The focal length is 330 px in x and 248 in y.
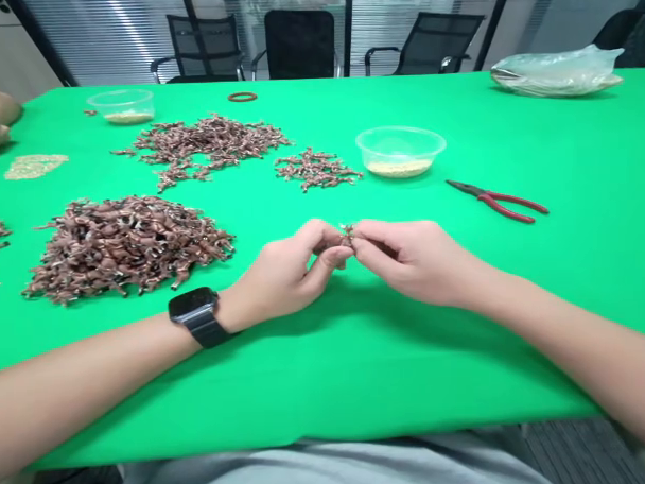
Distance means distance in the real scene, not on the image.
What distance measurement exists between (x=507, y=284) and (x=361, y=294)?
0.134 m

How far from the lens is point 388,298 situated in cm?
33.7

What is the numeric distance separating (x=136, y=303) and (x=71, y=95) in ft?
3.296

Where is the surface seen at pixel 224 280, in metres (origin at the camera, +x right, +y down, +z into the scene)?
(-0.109, 0.056, 0.379)

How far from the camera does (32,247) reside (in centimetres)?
42.6

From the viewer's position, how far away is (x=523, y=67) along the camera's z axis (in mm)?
839

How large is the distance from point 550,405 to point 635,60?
2.083 metres

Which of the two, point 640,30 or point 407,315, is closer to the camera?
point 407,315

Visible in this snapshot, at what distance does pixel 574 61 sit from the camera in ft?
2.680

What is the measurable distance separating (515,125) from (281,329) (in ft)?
2.673

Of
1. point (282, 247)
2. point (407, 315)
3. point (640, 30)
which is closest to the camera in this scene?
point (282, 247)

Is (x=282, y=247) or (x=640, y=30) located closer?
(x=282, y=247)

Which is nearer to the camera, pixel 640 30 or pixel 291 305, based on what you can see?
pixel 291 305

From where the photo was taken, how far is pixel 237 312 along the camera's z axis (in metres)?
0.286

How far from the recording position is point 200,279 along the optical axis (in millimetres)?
378

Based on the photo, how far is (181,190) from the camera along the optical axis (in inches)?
20.27

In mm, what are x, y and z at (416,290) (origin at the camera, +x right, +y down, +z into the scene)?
(73, 50, 262)

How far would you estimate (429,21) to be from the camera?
1.858 meters

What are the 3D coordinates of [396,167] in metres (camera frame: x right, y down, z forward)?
(0.117, -0.157, 0.515)

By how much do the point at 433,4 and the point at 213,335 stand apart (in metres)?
5.628

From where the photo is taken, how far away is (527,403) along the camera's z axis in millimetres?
280

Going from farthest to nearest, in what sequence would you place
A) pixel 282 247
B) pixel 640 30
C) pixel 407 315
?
pixel 640 30
pixel 407 315
pixel 282 247

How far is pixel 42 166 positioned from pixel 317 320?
2.071ft
